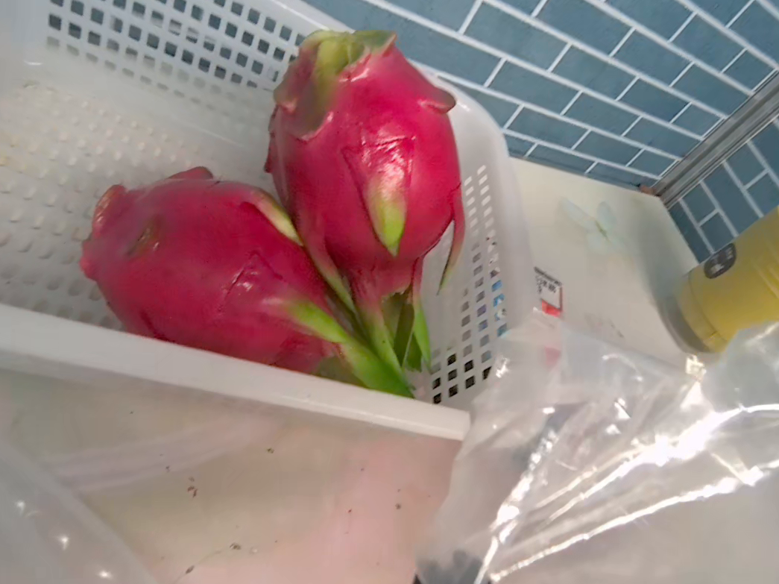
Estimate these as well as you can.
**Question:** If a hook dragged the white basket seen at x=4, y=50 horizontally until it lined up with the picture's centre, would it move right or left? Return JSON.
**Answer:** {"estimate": "right"}

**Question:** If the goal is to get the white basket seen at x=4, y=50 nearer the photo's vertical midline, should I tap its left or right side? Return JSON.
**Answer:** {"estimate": "left"}

